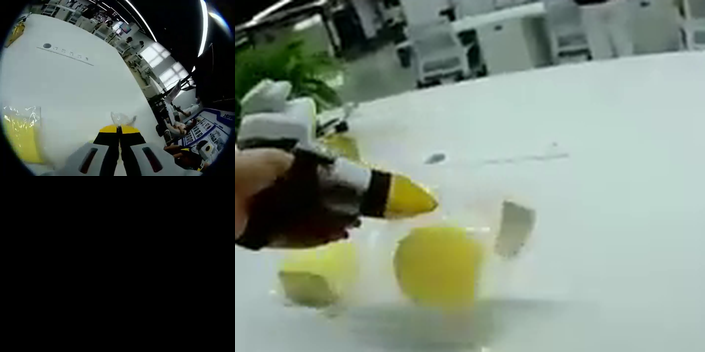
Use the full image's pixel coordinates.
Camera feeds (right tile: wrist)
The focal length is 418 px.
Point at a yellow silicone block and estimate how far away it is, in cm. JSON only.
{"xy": [441, 265], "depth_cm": 35.4}
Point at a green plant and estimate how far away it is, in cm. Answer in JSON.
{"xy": [253, 66], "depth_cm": 91.0}
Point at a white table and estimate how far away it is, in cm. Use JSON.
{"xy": [668, 252], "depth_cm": 35.2}
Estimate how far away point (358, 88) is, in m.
5.142
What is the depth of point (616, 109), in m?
0.704
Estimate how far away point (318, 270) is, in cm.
46.8
